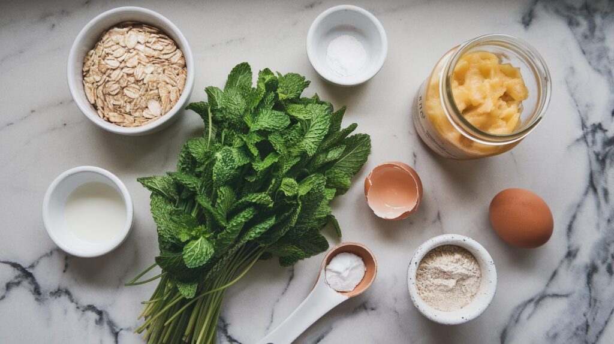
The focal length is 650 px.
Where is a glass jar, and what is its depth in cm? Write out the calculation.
Position in the image: (453, 120)
Endpoints: (420, 137), (542, 60)
Apparent size = sqrt((542 - 420)^2 + (137 - 60)^2) = 144 px
Real size ≈ 11.4 cm
Distance = focal length * real size / apparent size = 650 * 11.4 / 144 = 51.5 cm
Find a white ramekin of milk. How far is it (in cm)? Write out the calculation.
Position in the image: (87, 211)
Endpoints: (56, 178), (119, 245)
Apparent size = sqrt((119 - 56)^2 + (245 - 178)^2) = 92 px
Real size ≈ 7.8 cm
Distance = focal length * real size / apparent size = 650 * 7.8 / 92 = 55.1 cm
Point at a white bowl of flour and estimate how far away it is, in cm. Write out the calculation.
Position in the image: (451, 279)
Endpoints: (439, 235), (463, 322)
Apparent size = sqrt((463 - 439)^2 + (322 - 235)^2) = 90 px
Real size ≈ 7.5 cm
Distance = focal length * real size / apparent size = 650 * 7.5 / 90 = 54.2 cm
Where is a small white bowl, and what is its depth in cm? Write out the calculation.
Position in the image: (89, 44)
Endpoints: (94, 19), (165, 127)
Apparent size = sqrt((165 - 94)^2 + (127 - 19)^2) = 129 px
Real size ≈ 10.6 cm
Distance = focal length * real size / apparent size = 650 * 10.6 / 129 = 53.4 cm
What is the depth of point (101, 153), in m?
0.578
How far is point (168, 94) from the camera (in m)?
0.540
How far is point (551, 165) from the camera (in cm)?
58.8
